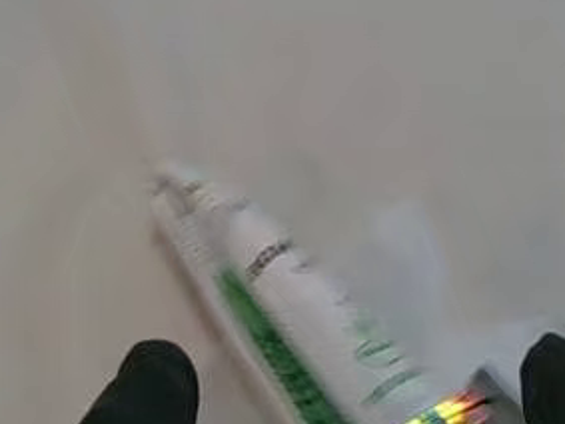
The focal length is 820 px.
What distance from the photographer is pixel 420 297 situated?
0.513 ft

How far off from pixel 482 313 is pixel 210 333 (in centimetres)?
5.3

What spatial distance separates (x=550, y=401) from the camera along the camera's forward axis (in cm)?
9.1

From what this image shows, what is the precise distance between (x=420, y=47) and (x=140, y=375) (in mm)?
141

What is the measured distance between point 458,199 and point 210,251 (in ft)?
0.174

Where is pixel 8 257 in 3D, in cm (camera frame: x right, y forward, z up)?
(-6.3, 18.9, -1.1)

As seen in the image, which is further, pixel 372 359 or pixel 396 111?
pixel 396 111

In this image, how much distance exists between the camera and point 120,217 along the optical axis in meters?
0.190

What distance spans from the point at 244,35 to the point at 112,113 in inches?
1.69

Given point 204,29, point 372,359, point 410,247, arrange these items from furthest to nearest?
point 204,29 > point 410,247 > point 372,359

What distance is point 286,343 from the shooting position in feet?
0.481

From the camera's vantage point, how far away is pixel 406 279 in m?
0.160

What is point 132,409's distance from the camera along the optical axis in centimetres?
8.6

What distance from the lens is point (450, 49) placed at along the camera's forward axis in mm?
208

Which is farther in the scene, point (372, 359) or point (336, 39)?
point (336, 39)

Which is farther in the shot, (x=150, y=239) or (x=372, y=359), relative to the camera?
(x=150, y=239)

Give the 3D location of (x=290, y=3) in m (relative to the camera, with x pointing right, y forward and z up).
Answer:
(0.003, 0.236, 0.059)

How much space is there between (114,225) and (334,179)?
5.1 centimetres

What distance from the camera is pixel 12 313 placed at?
0.178 metres

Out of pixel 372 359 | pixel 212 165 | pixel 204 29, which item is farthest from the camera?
pixel 204 29

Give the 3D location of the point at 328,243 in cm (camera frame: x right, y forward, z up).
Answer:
(1.0, 17.1, -0.7)

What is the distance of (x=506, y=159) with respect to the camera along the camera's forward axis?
0.584 ft
